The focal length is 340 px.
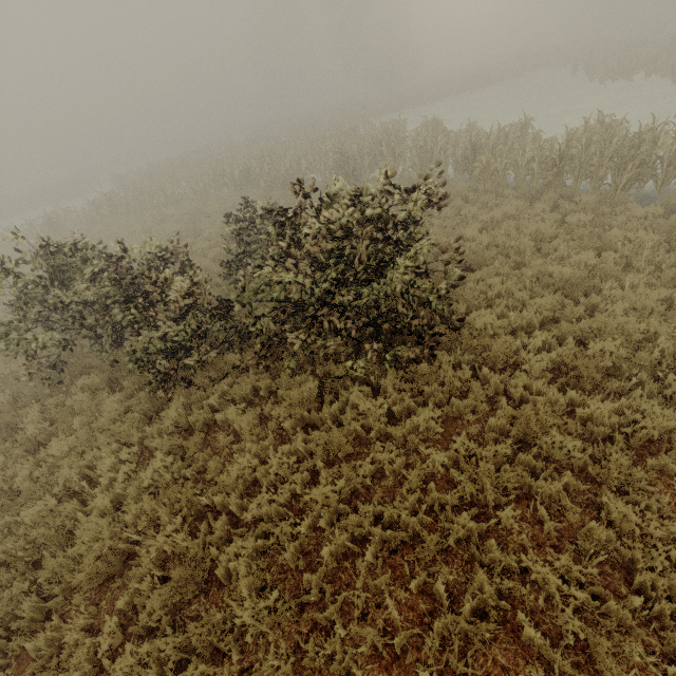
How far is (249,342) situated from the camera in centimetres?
888

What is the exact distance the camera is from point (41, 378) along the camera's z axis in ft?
25.4

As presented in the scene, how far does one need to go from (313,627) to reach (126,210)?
29105 mm

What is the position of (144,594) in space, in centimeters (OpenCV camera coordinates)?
(-268, 354, 468)

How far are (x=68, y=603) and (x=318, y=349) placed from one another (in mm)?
5855

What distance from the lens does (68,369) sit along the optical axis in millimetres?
9133

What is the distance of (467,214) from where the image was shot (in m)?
11.4

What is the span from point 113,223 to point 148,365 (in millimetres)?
21742

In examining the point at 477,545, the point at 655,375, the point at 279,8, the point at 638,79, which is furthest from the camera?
the point at 279,8

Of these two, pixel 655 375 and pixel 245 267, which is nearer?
pixel 655 375

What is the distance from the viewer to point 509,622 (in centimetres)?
365

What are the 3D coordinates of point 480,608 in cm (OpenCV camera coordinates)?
(159, 304, 379)

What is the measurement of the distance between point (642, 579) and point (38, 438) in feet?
34.3

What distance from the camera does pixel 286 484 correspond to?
16.9 ft

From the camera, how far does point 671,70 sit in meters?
22.5

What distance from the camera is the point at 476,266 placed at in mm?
9102

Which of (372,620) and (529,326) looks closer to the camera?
(372,620)

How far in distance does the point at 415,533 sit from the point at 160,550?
351 centimetres

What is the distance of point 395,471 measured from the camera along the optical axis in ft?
16.8

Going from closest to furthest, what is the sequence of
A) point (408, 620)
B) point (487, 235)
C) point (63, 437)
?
point (408, 620)
point (63, 437)
point (487, 235)

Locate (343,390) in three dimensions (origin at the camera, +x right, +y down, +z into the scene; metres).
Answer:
(0.12, 1.04, 6.70)

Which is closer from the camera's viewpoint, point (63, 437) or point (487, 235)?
point (63, 437)
